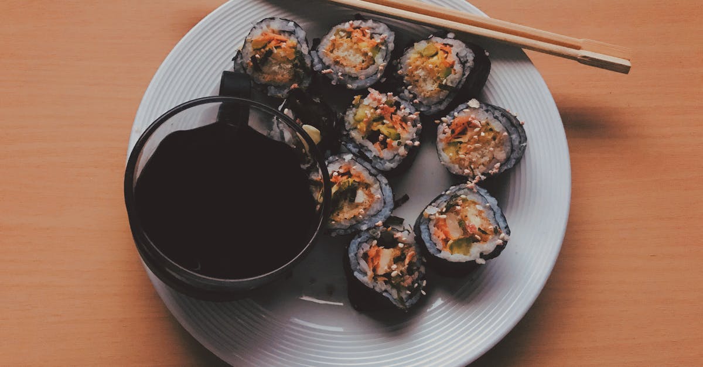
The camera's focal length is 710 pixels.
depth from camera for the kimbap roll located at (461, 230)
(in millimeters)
371
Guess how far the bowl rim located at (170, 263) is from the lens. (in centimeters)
31.0
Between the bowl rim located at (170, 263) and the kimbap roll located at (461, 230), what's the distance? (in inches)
5.9
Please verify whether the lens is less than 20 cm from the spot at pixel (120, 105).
nope
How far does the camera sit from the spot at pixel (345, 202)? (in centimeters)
37.4
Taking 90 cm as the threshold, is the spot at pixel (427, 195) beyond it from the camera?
nope
